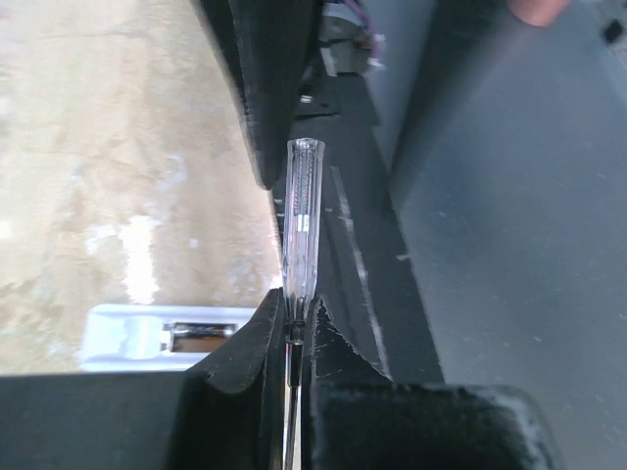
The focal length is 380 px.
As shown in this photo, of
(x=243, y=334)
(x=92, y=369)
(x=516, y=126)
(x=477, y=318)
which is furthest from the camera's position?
(x=516, y=126)

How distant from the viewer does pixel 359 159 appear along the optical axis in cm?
37.8

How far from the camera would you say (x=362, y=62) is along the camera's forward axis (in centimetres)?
42.9

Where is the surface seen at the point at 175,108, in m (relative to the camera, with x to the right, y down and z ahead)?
(-0.139, -0.125, 0.366)

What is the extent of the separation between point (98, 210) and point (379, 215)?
243 millimetres

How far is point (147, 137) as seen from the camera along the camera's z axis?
0.348m

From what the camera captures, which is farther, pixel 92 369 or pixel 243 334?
pixel 92 369

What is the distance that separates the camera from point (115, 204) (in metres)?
0.318

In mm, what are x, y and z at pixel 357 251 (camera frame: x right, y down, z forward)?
(33, 12, 340)

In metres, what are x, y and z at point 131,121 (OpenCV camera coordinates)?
(-0.174, -0.108, 0.351)

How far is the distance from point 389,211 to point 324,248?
0.246 feet

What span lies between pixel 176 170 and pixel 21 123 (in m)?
0.137

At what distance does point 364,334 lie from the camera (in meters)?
0.313

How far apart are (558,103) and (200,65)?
0.432 m

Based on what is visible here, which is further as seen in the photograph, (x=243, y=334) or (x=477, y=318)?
(x=477, y=318)

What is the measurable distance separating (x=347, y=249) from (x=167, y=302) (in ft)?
0.509

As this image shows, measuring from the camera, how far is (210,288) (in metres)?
0.309

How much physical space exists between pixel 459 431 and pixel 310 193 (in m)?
0.103

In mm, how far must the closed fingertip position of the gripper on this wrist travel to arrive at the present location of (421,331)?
207

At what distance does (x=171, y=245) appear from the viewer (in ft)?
1.035

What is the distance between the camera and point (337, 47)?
1.391ft

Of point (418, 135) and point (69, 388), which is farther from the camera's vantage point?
point (418, 135)

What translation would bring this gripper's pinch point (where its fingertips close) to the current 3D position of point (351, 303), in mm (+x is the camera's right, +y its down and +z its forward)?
(35, 30, 174)

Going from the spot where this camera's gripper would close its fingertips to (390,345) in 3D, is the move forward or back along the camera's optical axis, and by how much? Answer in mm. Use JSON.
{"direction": "forward", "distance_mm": 166}

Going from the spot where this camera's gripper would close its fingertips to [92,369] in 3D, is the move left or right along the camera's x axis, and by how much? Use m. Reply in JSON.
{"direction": "left", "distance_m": 0.146}

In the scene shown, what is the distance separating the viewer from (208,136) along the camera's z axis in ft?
1.188

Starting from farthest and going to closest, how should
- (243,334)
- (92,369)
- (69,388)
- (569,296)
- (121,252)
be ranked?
(569,296) > (121,252) > (92,369) > (243,334) > (69,388)
